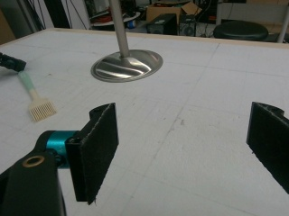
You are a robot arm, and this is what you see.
Which of the spot at pixel [144, 101] and the spot at pixel [198, 200] is at the greater distance from the camera?
Answer:
The spot at pixel [144, 101]
From where the camera is, is the spot at pixel [153, 14] the more distant one compared to the brush at [34, 102]? Answer yes or no.
Answer:
Yes
Which one's nearer, the spot at pixel [109, 112] or the spot at pixel [183, 75]?
Answer:
The spot at pixel [109, 112]
How far does the camera sit from the spot at pixel [261, 20]? (Unit: meters)
Answer:
1.636 m
i need the depth for the spot at pixel [50, 158]
(Unit: meters)
Answer:
0.065 m
